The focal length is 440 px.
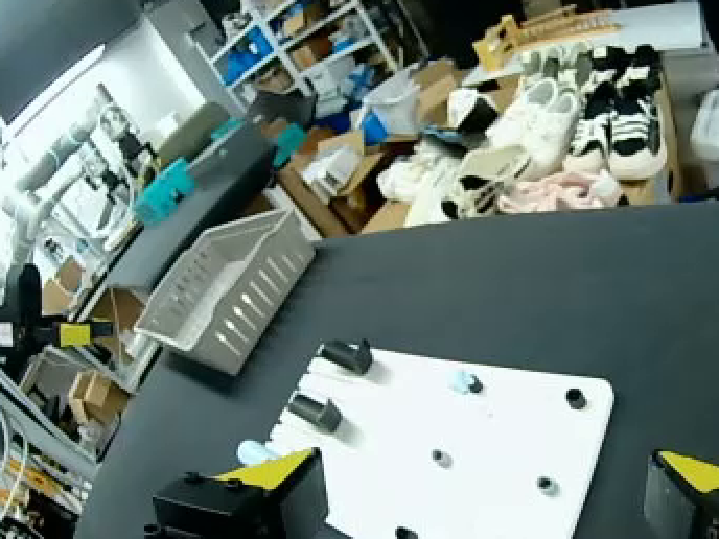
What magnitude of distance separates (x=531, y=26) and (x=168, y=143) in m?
3.127

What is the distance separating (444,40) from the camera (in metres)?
1.842

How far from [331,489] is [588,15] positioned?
163.8 cm

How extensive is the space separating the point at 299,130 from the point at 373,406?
328.4 centimetres

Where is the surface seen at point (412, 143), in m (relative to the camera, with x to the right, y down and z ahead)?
(0.242, -0.627, 2.119)

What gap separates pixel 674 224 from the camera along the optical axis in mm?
301

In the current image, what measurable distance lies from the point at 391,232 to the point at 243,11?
4314 millimetres

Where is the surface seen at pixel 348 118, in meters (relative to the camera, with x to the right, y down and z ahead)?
(-0.140, -1.211, 3.434)

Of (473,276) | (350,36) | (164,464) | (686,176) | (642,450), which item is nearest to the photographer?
(642,450)

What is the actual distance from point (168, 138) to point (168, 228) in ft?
7.345

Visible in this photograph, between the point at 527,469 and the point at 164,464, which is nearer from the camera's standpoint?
the point at 527,469

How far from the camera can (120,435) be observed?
27.58 inches

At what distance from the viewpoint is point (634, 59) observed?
35.12 inches

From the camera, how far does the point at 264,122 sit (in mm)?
3958

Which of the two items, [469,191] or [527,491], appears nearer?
[527,491]

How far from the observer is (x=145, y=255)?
1.728 meters

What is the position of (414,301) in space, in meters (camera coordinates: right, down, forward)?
(0.055, 0.032, 0.436)

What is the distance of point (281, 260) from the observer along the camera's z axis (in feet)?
2.001

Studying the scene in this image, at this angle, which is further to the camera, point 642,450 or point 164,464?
point 164,464

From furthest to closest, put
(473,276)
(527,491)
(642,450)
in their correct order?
(473,276) > (527,491) > (642,450)

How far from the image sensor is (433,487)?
0.272m

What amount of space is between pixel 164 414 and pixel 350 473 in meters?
0.431

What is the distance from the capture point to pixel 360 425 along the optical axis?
0.354 meters
